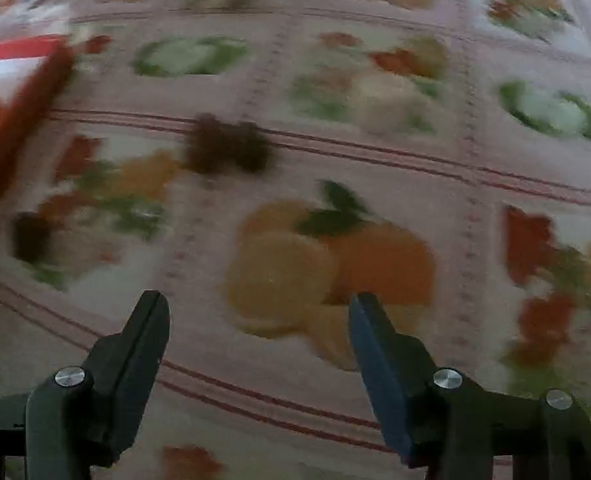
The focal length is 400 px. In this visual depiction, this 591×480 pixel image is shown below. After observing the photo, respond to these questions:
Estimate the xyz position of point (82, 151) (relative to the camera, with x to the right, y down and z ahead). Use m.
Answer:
(-0.122, -0.049, 0.203)

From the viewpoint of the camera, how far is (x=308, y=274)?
0.161m

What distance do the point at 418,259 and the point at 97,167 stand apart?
169 millimetres

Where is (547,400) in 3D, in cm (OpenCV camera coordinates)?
(5.6, 3.6, 7.1)

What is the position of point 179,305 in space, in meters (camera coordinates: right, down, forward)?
(-0.047, 0.027, 0.158)

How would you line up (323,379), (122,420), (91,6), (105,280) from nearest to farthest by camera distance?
1. (122,420)
2. (323,379)
3. (105,280)
4. (91,6)

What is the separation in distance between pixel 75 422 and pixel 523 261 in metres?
0.169

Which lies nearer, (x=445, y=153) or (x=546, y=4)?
(x=445, y=153)

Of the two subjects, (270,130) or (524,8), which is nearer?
(270,130)

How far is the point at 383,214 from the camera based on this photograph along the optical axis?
17.1cm

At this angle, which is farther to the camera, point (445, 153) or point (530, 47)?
point (530, 47)

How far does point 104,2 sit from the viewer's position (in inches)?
11.71

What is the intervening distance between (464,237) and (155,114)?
174mm

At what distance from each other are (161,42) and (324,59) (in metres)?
0.119

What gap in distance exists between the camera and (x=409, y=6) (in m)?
0.247

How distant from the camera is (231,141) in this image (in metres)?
0.195

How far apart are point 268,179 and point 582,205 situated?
6.24 inches

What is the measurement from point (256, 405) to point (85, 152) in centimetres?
16.6

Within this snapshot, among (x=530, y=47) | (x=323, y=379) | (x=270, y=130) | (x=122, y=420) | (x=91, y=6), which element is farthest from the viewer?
(x=91, y=6)

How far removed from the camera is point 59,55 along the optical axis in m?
0.222

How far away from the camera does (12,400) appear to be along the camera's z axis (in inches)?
2.65

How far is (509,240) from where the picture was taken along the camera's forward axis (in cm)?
16.0

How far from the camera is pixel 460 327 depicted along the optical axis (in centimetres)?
14.5
